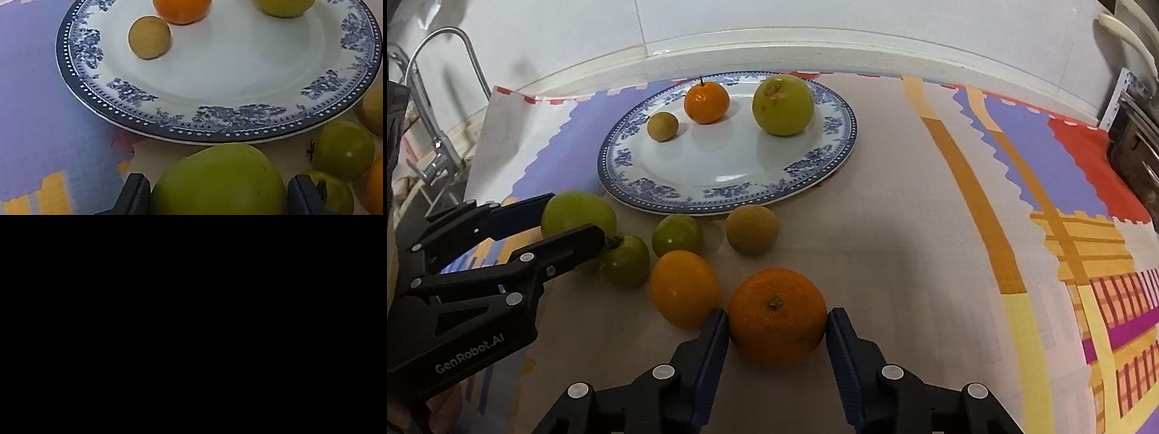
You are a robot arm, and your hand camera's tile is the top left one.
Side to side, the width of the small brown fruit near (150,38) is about 2.7 cm.
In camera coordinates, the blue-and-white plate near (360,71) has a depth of 19.5 cm.
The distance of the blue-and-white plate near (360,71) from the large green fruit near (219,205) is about 13.5 cm.
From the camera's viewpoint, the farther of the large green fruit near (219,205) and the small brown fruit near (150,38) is the small brown fruit.
